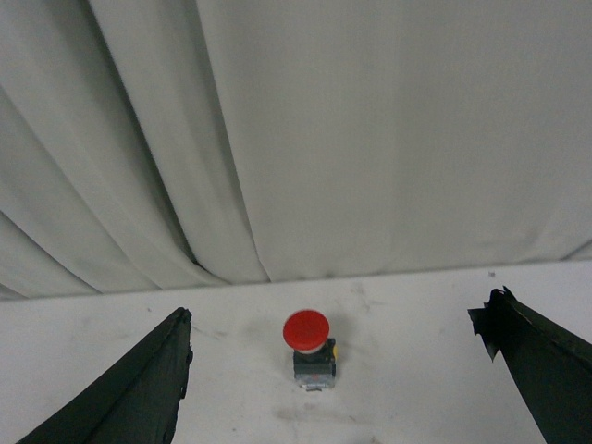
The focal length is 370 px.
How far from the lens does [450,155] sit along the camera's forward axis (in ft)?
0.941

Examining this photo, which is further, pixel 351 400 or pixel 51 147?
pixel 351 400

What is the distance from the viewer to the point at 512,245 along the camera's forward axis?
1.206 feet

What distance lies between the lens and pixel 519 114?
0.258 meters

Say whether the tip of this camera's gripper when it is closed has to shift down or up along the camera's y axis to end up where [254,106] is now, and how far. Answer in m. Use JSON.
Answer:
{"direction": "up", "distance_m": 0.106}

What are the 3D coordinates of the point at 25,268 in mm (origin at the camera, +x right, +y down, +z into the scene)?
(-312, 49, 421)

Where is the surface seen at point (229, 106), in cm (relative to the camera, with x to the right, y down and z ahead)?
(-4.6, -8.3, 25.5)

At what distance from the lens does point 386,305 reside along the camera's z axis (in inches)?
15.19

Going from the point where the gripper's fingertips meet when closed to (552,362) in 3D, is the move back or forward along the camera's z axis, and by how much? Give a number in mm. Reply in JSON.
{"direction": "back", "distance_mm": 23}

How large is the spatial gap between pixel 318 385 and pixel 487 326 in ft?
0.846

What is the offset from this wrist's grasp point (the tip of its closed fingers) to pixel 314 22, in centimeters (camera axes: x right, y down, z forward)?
(0.3, -14.6, 12.0)

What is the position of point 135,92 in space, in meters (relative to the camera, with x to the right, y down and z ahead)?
(-0.112, -0.093, 0.254)

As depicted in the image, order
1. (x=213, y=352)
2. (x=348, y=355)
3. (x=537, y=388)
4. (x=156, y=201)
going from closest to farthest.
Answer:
1. (x=537, y=388)
2. (x=156, y=201)
3. (x=348, y=355)
4. (x=213, y=352)

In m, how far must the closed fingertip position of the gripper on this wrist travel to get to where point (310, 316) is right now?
0.206

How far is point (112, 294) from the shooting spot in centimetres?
46.3

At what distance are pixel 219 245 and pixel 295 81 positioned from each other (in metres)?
0.189

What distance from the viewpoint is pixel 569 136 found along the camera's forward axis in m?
0.270

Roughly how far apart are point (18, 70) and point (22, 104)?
0.026 meters

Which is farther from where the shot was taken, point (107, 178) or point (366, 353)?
point (366, 353)

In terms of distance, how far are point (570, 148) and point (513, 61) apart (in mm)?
95

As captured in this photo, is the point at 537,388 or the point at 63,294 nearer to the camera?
the point at 537,388

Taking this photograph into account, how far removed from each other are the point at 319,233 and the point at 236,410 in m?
0.178

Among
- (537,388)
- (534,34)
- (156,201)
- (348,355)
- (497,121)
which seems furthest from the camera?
(348,355)

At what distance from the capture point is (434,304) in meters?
0.378

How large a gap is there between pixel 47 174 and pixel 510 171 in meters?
0.392

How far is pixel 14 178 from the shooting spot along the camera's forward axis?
320 mm

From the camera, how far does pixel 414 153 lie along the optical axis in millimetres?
286
